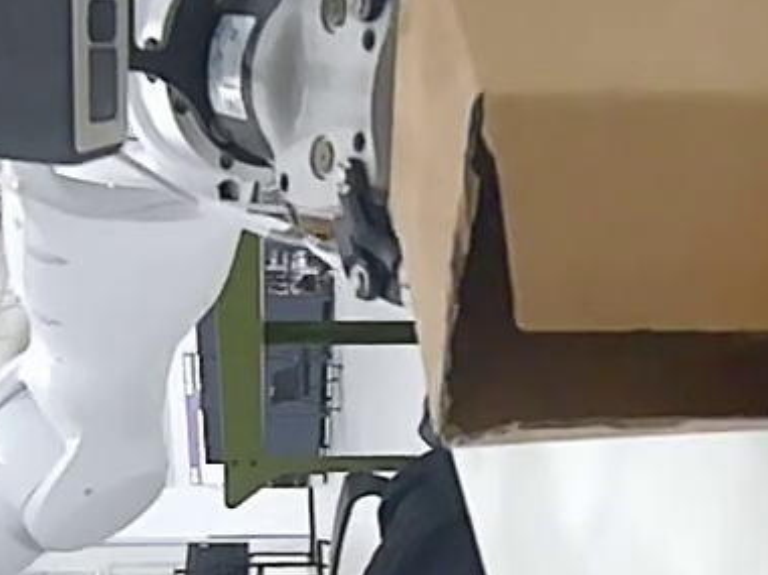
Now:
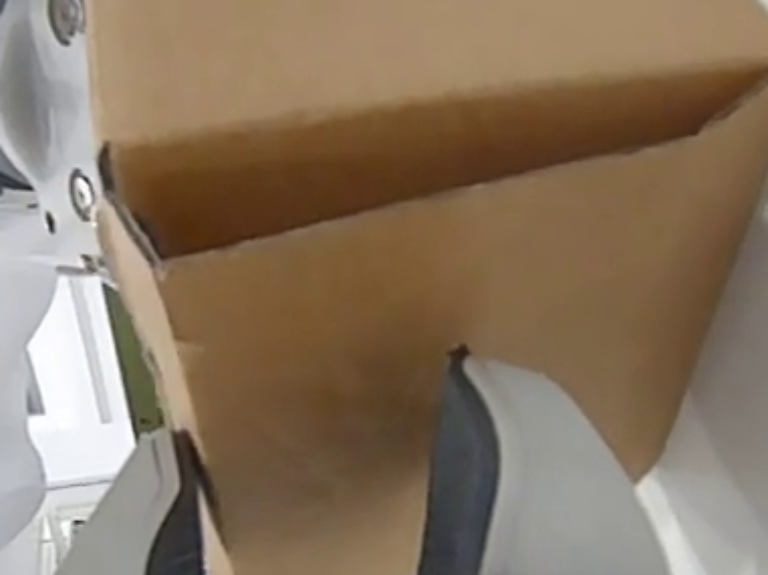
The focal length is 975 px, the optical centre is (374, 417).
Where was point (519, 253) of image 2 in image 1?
[758, 145]
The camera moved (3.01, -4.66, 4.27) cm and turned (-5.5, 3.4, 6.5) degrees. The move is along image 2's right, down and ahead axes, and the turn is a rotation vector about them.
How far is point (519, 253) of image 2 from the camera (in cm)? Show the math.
Match in image 1: (758, 145)
Lens distortion: small
With the camera's turn undone = (758, 145) rotated by (5.5, -3.4, -6.5) degrees = (666, 8)
Parallax in y = 8 - 253 = -245 px
Pixels from centre = 8 - 417 = -409 px
Depth = (focal length · move down - pixels from centre · move ahead) / parallax = (975 · (-4.66) - (-409) · 4.27) / (-245) = (-4543.5 - (-1746.43)) / (-245) = -2797.07 / (-245) = 11.4 cm
